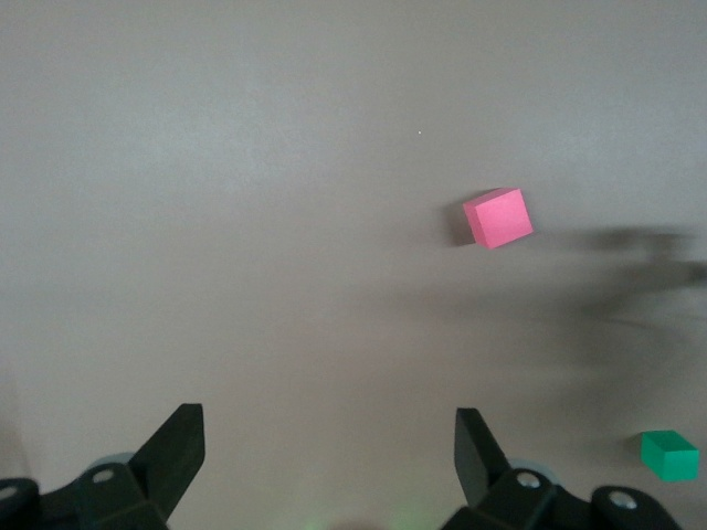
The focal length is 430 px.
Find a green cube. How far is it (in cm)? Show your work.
Pixel: (669, 455)
Edge pixels: (669, 431), (669, 479)
Size in the image = 479 − 431 = 48 px
True size ≈ 7.1 cm
Distance = focal length × true size ÷ size in the image = 430 × 7.1 ÷ 48 = 63.6 cm
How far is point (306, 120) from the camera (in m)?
0.57
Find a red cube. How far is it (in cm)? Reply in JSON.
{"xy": [498, 216], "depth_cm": 53.5}
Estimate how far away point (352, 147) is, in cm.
57.5
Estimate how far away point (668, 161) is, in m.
0.58
